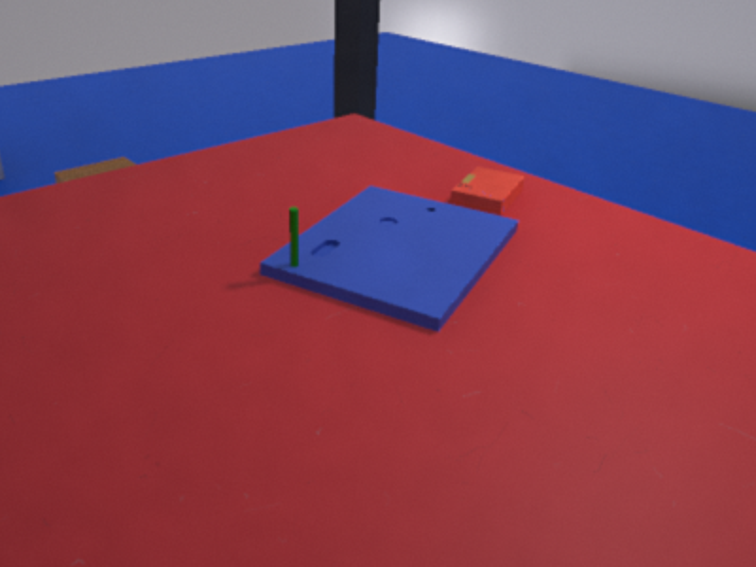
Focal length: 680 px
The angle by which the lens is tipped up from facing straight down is 59 degrees.
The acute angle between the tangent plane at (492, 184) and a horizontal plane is 0 degrees.
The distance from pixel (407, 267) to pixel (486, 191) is 16 cm.
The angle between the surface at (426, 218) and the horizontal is 1 degree.
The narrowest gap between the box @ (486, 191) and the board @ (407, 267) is 2 cm.
